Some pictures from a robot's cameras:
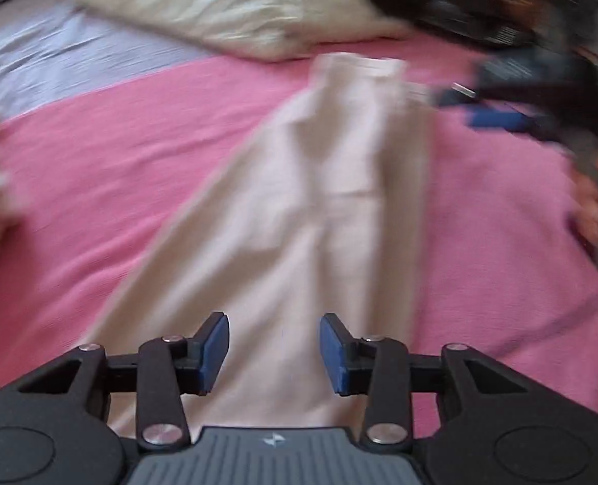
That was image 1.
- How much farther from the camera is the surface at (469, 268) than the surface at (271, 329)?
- 0.052m
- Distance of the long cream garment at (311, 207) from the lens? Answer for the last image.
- 0.245m
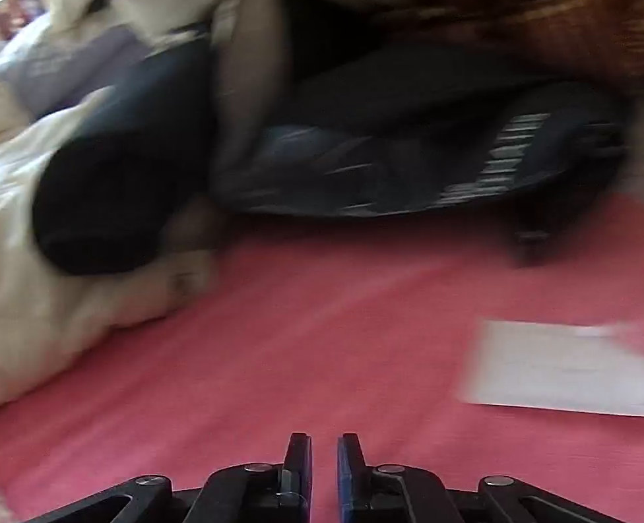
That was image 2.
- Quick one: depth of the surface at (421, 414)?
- 0.169m
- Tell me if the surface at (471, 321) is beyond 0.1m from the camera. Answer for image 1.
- Yes
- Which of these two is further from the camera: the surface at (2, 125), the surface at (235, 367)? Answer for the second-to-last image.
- The surface at (2, 125)
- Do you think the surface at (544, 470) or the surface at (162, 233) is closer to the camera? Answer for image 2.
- The surface at (544, 470)
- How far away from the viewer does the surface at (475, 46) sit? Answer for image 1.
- 0.510m
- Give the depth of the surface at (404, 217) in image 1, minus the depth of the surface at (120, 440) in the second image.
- 0.051m
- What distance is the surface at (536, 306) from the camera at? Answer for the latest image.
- 0.187m
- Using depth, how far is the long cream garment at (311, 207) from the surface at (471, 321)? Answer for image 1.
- 0.126m
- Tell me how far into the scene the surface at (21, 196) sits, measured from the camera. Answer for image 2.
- 0.292m
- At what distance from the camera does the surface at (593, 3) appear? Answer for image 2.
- 0.219m
